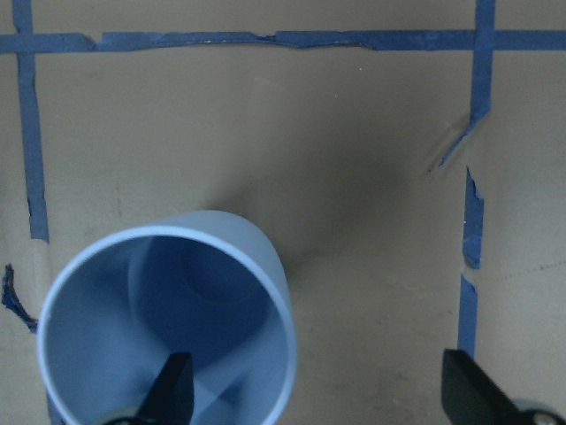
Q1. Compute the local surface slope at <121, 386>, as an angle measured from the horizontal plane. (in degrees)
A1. 85 degrees

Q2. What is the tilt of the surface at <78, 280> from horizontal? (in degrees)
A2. 88 degrees

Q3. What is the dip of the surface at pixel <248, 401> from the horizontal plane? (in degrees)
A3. 88 degrees

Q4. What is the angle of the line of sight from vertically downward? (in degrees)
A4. 9 degrees

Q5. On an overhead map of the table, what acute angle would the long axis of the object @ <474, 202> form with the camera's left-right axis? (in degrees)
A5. 89 degrees

